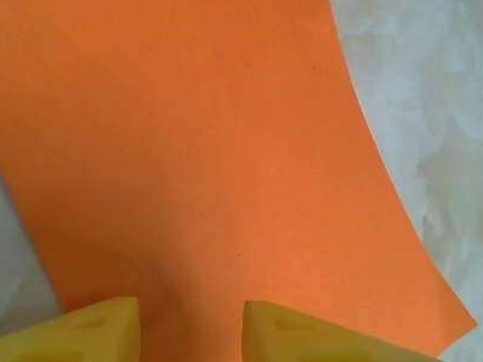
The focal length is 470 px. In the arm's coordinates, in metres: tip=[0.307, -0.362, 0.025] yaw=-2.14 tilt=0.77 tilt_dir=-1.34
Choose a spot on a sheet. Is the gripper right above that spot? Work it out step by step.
Sheet: at (173, 99)
Spot straight below the gripper: (171, 312)
Error right in the image ≈ -0.001 m
Error up in the image ≈ 0.046 m
Image right, in the arm's axes = (cos(yaw), sin(yaw)) = (cos(-2.14), sin(-2.14)) = (-0.539, -0.842)
Image up, in the arm's axes = (-sin(yaw), cos(yaw)) = (0.842, -0.539)
Move = error right × image right + error up × image up = -0.001 × (-0.539, -0.842) + 0.046 × (0.842, -0.539) = (0.039, -0.024) m
Goal = tip + move = (0.307, -0.362) + (0.039, -0.024) = (0.346, -0.386) m
Distance to move = √(0.039² + (-0.024)²) = 0.046 m
Lined up (within 0.02 m)? 0.046 ≥ 0.02, so no
